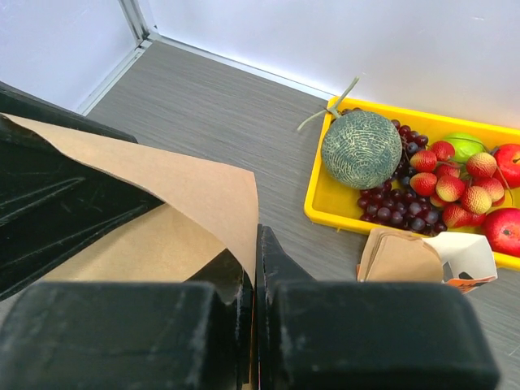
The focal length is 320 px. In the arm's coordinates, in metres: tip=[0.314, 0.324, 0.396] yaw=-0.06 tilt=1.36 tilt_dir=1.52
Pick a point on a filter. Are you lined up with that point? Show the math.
Filter: pixel (187, 184)
Going straight down, the gripper lands at: (273, 323)
Error right in the picture ≈ -0.023 m
Error up in the picture ≈ 0.006 m
Picture right, in the arm's axes = (cos(yaw), sin(yaw)) = (cos(-0.06), sin(-0.06)) = (0.998, -0.060)
Picture up, in the arm's axes = (-sin(yaw), cos(yaw)) = (0.060, 0.998)
Move = error right · picture right + error up · picture up = -0.023 · (0.998, -0.060) + 0.006 · (0.060, 0.998) = (-0.023, 0.007) m
New position = tip + move = (0.314, 0.324) + (-0.023, 0.007) = (0.291, 0.331) m
Length of the move = √((-0.023)² + 0.007²) = 0.024 m
Lined up (within 0.02 m)? 0.024 ≥ 0.02, so no
